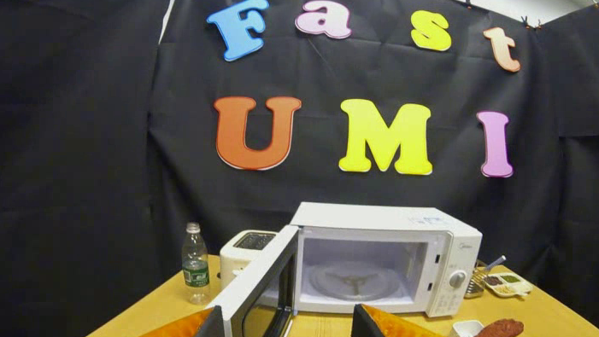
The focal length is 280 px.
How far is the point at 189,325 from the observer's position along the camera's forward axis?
108 mm

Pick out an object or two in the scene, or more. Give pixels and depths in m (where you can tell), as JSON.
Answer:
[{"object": "white microwave", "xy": [389, 254], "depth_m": 0.577}, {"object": "white toaster", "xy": [246, 250], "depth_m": 0.534}, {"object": "small white tray", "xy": [463, 328], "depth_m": 0.370}, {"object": "water bottle", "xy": [196, 265]}, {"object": "glass turntable", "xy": [355, 280]}, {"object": "small metal rack", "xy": [479, 280], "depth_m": 0.551}]

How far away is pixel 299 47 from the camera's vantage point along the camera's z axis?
912mm

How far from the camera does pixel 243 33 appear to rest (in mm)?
914

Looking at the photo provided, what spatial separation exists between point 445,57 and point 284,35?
63.0 centimetres

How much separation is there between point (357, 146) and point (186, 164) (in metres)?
0.585

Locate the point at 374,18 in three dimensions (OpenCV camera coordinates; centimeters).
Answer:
(29.6, -68.2, 90.2)

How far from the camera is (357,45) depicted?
90.9cm

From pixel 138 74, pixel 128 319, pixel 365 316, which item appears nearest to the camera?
pixel 365 316

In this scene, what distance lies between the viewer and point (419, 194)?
88.0cm

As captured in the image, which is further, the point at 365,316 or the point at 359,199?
the point at 359,199

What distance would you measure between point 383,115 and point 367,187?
0.945ft

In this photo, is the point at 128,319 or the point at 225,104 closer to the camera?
the point at 128,319

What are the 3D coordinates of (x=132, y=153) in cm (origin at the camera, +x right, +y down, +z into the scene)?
(-56.5, -7.1, 80.7)

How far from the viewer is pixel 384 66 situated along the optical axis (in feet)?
2.958

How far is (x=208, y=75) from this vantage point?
907 millimetres

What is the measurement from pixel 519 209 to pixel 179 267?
133.3 cm

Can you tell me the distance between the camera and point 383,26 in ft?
2.952
